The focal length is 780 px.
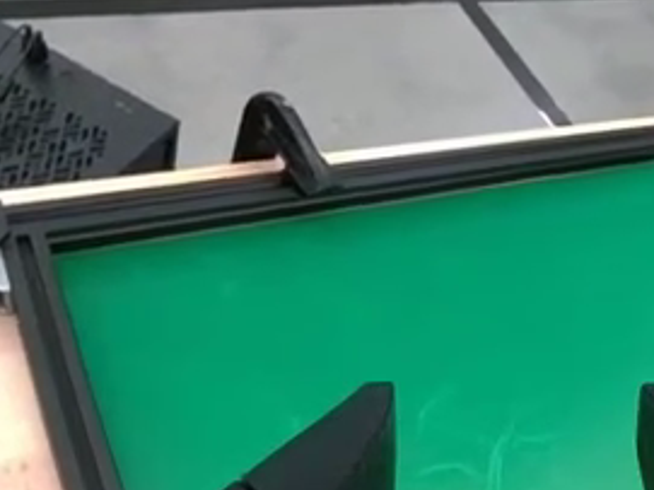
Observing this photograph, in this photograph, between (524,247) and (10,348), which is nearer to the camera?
(10,348)

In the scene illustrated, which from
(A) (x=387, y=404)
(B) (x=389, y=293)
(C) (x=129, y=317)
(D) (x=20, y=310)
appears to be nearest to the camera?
(A) (x=387, y=404)

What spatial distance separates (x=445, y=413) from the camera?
1.317 feet

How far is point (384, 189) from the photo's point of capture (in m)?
0.483

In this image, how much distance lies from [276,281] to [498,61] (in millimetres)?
1843

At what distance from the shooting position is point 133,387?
14.84 inches

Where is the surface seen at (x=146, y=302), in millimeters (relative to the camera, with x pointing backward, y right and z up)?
(-407, -88, -30)

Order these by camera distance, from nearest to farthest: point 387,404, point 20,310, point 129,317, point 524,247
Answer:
point 387,404, point 20,310, point 129,317, point 524,247

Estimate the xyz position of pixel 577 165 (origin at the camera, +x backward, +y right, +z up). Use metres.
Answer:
(-0.548, 0.182, 0.058)

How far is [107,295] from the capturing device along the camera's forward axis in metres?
0.405

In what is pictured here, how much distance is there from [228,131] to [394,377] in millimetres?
1367

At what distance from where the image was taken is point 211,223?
0.442 m

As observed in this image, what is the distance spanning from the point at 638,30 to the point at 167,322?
242.6 cm

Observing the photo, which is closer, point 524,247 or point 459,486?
point 459,486

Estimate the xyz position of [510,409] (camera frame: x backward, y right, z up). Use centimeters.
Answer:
(-41.0, 10.0, -8.9)

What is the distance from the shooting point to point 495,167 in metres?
0.517

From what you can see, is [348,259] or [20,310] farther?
[348,259]

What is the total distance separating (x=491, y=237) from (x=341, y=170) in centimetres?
10.3

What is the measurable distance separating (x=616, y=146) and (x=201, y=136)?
1237 mm

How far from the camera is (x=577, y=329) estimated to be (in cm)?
45.7

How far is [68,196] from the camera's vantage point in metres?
0.425

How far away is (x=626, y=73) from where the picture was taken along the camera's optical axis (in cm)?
224.9

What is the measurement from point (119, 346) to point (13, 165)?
0.482m
